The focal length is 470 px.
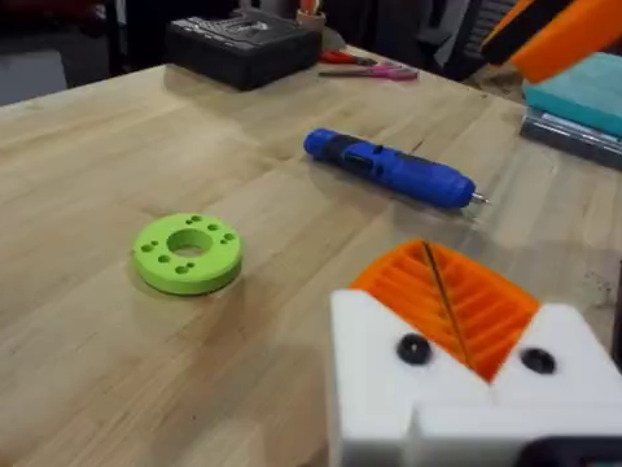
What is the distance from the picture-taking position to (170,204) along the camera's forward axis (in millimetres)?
470

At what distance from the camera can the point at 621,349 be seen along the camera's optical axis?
38.7 centimetres

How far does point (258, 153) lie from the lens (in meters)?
0.579

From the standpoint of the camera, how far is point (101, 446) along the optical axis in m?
0.274

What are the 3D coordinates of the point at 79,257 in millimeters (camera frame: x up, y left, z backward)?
(-20, 193, -393)

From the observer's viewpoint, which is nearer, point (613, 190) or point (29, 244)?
point (29, 244)

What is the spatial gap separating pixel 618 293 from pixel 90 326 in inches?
18.60

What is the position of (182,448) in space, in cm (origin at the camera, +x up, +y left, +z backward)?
(-12.8, 7.7, -28.0)

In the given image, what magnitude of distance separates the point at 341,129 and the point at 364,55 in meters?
0.369

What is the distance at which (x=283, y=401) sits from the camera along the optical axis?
31.5 centimetres

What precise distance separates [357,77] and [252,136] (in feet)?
1.091

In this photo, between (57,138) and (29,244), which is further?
(57,138)

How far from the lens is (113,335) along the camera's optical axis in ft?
1.105

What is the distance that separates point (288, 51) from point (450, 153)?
0.320 m

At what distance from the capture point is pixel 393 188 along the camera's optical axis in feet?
1.798

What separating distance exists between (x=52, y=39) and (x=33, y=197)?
3.172 metres

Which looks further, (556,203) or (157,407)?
(556,203)

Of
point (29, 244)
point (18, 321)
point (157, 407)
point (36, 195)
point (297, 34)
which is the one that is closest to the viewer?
point (157, 407)

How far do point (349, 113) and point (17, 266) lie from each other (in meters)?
0.500

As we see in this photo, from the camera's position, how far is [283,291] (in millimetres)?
398

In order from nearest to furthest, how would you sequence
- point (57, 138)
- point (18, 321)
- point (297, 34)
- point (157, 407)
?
point (157, 407), point (18, 321), point (57, 138), point (297, 34)

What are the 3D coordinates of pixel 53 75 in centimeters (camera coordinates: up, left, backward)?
(47.3, 77.3, -142.0)

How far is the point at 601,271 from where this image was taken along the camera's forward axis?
49.4cm
